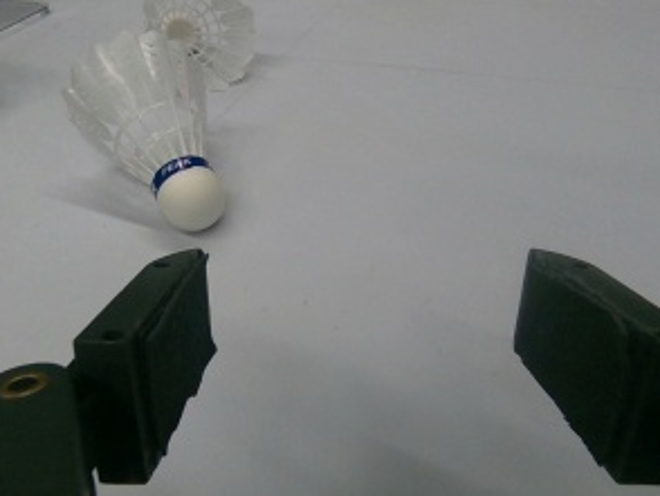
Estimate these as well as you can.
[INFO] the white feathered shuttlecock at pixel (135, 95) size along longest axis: 7 cm
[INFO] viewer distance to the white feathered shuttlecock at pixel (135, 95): 19 cm
